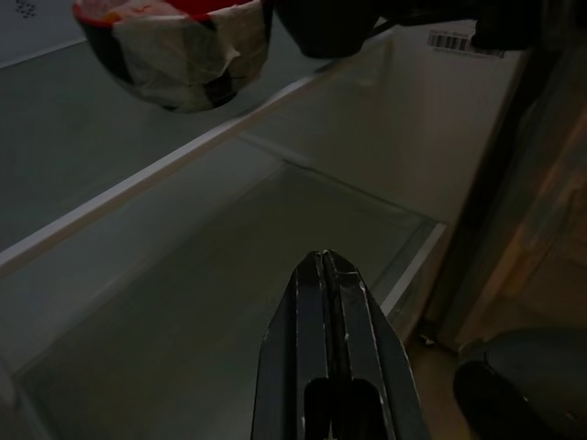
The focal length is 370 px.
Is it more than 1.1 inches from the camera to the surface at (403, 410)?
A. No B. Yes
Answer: B
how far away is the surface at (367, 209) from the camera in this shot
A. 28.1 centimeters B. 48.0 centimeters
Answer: B
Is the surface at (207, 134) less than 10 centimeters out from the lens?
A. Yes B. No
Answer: B
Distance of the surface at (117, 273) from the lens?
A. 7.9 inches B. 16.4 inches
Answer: B
